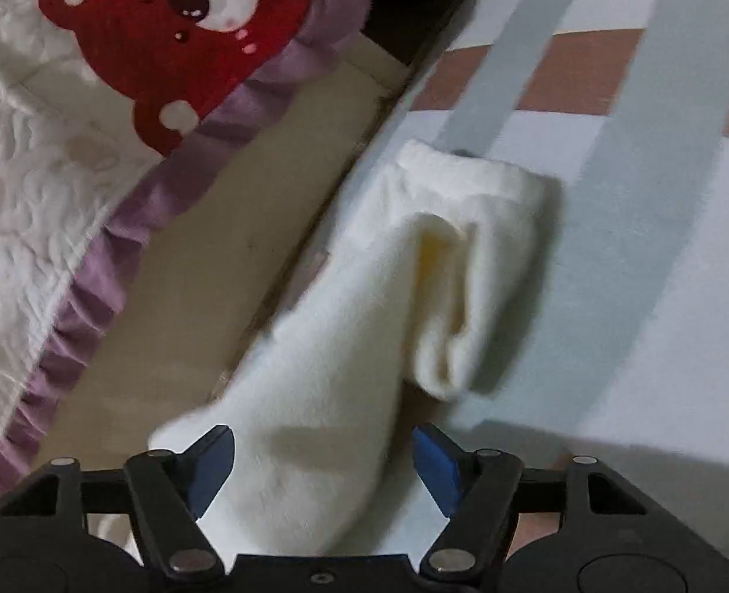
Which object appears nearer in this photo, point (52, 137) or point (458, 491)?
point (458, 491)

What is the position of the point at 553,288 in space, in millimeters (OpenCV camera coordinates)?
(76, -4, 166)

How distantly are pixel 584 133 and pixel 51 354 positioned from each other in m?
0.450

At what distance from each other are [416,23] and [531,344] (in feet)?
1.226

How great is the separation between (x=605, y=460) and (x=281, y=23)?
353 millimetres

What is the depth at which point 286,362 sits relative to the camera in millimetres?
157

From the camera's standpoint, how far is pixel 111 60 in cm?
28.2

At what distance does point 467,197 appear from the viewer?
18.7 cm

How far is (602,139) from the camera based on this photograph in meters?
0.172

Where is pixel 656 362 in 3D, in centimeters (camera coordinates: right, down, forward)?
(9.5, 1.9, 11.8)

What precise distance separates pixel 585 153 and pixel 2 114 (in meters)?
0.413

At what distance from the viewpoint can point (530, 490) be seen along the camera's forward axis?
3.40 inches

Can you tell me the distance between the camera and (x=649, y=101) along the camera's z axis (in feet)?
0.505

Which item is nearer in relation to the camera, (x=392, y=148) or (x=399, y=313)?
(x=399, y=313)

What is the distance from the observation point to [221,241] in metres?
0.385

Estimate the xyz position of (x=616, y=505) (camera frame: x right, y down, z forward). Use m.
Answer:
(0.054, 0.041, 0.073)

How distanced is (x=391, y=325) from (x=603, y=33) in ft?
0.697

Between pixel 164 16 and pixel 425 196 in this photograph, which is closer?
pixel 425 196

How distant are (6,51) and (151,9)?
0.447 feet

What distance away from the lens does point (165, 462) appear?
0.088 meters

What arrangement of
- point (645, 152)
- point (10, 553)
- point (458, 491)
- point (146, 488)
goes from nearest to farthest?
point (10, 553) < point (146, 488) < point (458, 491) < point (645, 152)

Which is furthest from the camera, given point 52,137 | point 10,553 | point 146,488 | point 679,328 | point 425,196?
point 52,137

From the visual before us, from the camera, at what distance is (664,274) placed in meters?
0.126
